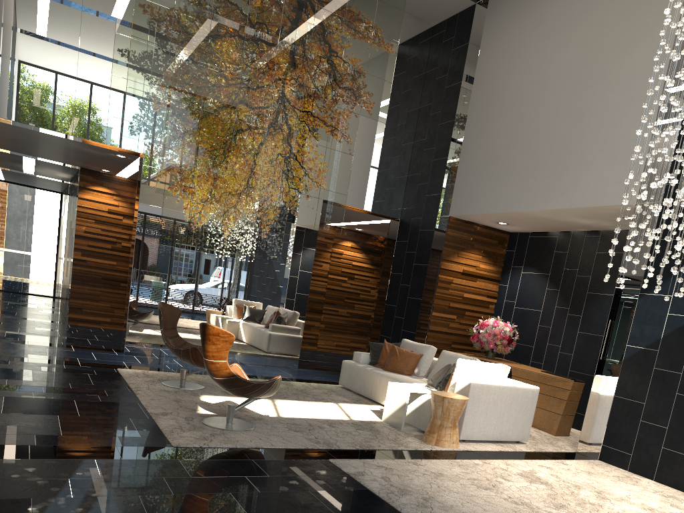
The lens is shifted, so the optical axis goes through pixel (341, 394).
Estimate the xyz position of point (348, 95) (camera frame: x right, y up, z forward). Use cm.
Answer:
(9, 427, 821)

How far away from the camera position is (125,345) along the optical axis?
8.44 metres

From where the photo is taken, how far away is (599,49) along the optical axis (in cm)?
671

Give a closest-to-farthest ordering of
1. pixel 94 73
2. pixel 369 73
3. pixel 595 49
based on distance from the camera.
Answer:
pixel 595 49 → pixel 94 73 → pixel 369 73

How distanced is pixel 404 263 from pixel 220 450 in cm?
637

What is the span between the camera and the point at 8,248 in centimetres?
1520

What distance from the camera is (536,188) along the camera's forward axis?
7439mm

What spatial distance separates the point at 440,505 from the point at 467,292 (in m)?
6.08

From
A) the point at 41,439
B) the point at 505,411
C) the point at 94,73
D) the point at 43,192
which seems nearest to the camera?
the point at 41,439

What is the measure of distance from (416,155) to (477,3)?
2277mm

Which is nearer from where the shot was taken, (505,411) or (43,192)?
(505,411)

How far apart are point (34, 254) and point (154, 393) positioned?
39.1 feet

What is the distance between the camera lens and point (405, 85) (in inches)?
377

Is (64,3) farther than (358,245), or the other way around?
(358,245)

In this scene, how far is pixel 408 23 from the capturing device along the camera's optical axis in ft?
30.7

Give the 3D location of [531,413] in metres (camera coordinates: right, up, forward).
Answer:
(2.15, -0.21, 6.54)

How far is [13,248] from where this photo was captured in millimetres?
15251

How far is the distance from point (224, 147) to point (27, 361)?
3.67 metres

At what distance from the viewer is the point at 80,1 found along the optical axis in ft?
23.8

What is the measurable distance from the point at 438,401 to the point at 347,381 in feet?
8.82

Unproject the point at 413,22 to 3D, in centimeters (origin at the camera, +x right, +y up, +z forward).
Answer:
(116, 608, 940)

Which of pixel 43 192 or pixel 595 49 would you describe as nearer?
pixel 595 49

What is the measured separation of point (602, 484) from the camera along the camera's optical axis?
5365 millimetres
